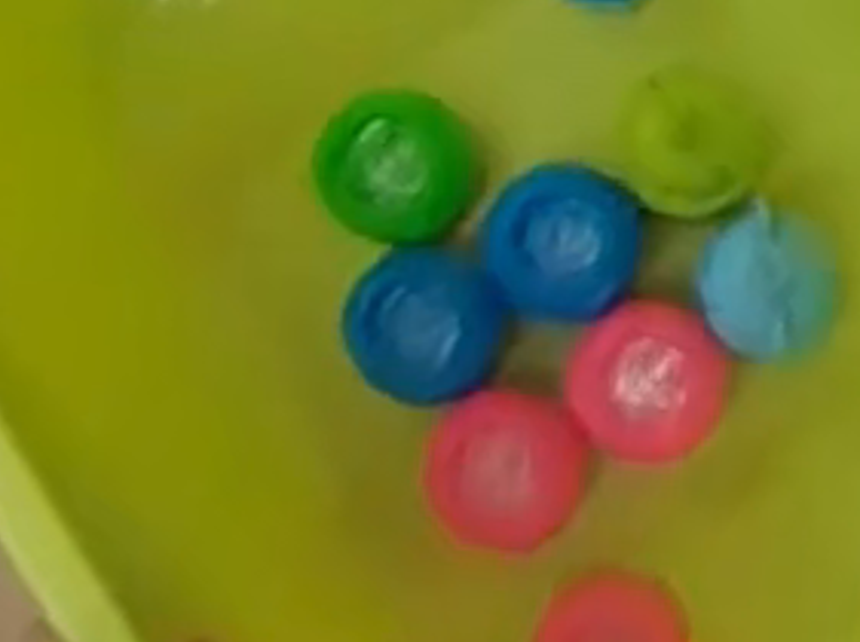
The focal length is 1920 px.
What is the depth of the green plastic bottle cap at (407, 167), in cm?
83.1
